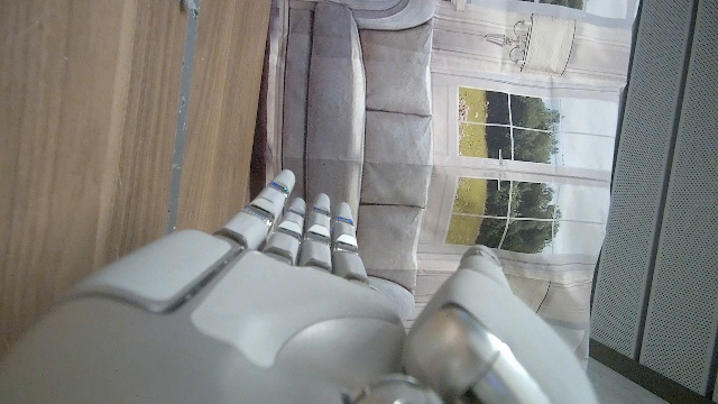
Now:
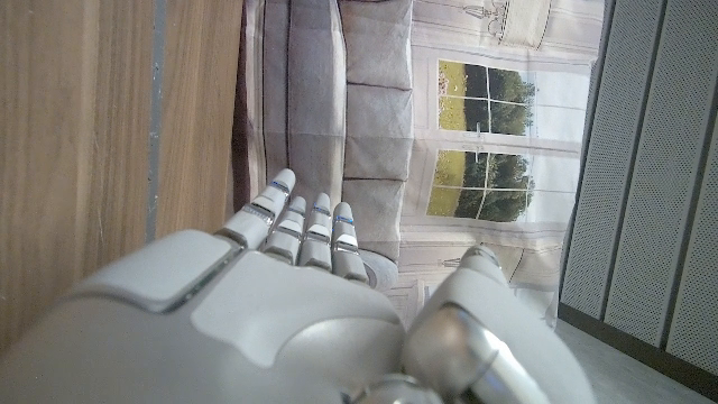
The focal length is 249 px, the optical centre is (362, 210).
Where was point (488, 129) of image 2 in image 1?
[511, 156]
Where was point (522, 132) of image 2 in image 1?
[547, 160]
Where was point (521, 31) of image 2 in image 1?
[544, 58]
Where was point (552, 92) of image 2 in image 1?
[578, 119]
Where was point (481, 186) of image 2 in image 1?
[504, 215]
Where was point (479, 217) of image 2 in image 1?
[501, 247]
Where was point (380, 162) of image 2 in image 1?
[398, 188]
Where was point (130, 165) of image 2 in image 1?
[151, 198]
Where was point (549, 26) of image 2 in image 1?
[573, 53]
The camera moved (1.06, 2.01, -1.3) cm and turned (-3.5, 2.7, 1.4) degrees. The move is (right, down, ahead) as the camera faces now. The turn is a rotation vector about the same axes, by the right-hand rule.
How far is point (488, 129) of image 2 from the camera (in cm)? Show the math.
In image 1: (511, 156)
Lens distortion: small
Without the rotation = (511, 156) rotated by (3.5, -2.7, -1.4) degrees = (496, 138)
Parallax in y = 138 - 129 = 9 px, too small to triangulate
Depth by eye: about 59.4 cm
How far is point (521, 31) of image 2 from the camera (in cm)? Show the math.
In image 1: (544, 58)
Lens distortion: small, but non-square pixels can throw off triangulation
Depth by eye: about 61.1 cm
